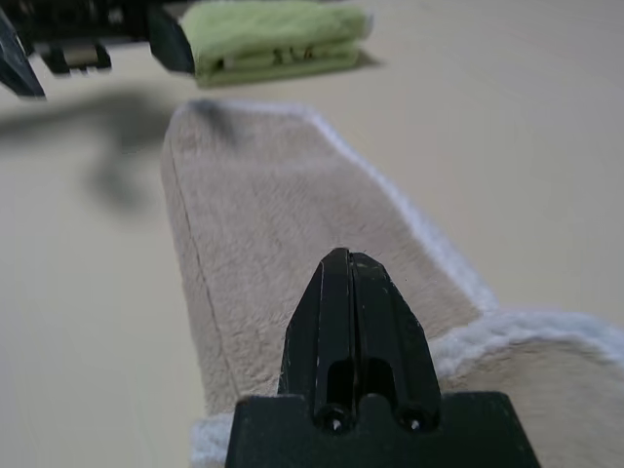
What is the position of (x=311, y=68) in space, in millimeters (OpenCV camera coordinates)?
(4, -172, 394)

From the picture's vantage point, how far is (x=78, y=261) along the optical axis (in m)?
0.200

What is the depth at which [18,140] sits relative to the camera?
0.980 ft

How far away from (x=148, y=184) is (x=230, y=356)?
15.1 centimetres

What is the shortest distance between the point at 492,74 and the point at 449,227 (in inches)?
10.26

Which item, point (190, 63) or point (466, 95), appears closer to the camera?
point (190, 63)

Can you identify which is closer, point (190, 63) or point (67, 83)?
point (190, 63)

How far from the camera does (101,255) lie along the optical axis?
20.3 cm

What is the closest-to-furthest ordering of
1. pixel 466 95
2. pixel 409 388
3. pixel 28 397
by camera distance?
pixel 409 388 → pixel 28 397 → pixel 466 95

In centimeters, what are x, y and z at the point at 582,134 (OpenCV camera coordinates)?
(21.4, -8.0, 29.7)

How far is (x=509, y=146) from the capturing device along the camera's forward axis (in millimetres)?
283

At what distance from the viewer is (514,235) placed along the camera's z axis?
0.212m

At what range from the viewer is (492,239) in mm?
210

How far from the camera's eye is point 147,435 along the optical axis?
5.37 inches

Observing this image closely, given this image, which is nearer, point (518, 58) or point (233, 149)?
point (233, 149)

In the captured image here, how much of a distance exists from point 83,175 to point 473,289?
0.253 meters

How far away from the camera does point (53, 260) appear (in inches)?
7.89

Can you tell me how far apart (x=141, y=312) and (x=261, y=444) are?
13.7 cm

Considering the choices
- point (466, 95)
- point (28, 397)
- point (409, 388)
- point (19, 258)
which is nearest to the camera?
point (409, 388)

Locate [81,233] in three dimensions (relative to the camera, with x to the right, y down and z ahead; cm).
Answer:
(-12.9, -0.1, 21.7)

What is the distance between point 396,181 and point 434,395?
0.193m

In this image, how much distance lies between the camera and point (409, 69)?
39.9 cm

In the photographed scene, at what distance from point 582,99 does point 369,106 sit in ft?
0.643
